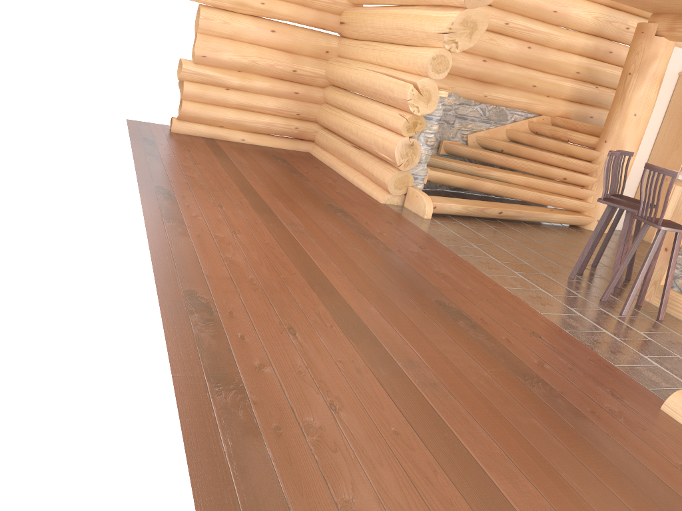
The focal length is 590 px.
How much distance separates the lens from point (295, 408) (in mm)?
2898

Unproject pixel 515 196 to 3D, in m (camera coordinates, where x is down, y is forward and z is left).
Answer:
(-0.83, 8.35, -2.46)

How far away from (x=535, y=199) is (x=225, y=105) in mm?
5032

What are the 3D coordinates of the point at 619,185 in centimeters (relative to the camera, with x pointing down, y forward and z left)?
(-75, 640, -302)

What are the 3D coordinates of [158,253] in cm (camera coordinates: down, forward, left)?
(-2, 444, 138)

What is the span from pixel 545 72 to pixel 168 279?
7.43 meters

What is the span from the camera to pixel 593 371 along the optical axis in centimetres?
402

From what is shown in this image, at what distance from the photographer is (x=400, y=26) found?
762 cm

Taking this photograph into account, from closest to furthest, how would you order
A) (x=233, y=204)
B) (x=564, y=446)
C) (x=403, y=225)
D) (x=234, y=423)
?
1. (x=234, y=423)
2. (x=564, y=446)
3. (x=233, y=204)
4. (x=403, y=225)

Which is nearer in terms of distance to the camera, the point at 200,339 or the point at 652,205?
the point at 200,339

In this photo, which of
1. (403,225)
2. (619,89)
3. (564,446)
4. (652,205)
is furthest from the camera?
(619,89)

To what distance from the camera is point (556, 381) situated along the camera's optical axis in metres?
3.76

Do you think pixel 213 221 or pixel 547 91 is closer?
pixel 213 221

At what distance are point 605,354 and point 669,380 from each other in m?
0.44

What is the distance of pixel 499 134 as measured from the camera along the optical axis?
30.6 ft

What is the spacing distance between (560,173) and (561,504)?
6.88 metres

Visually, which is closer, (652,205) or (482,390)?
(482,390)

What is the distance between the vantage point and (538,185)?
862 centimetres

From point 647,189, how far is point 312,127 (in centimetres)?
609

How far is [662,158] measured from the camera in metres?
8.65

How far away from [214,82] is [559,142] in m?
5.39

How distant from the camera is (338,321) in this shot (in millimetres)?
3955

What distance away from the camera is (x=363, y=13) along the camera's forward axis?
28.6 feet
